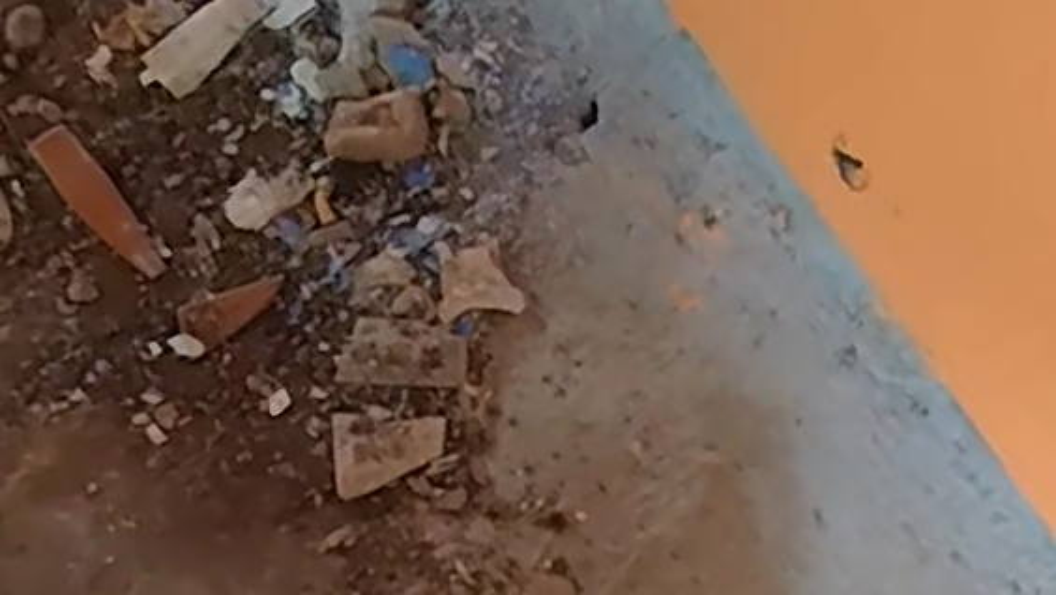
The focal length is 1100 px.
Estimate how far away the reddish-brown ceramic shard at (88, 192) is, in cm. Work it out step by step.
Opposite edges: (42, 133), (156, 276)
True size: about 9.9 cm
Size in pixels = sqrt((156 - 42)^2 + (276 - 133)^2) = 183 px
Depth = focal length * true size / size in pixels = 1100 * 9.9 / 183 = 59.5 cm
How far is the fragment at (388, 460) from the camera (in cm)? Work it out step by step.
Opposite edges: (332, 452), (444, 452)
True size: about 5.8 cm
Size in pixels = 444 - 332 = 112 px
Depth = focal length * true size / size in pixels = 1100 * 5.8 / 112 = 57.0 cm
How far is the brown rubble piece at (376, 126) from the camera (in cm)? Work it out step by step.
Opposite edges: (323, 134), (429, 134)
True size: about 5.9 cm
Size in pixels = 429 - 323 = 106 px
Depth = focal length * true size / size in pixels = 1100 * 5.9 / 106 = 61.2 cm
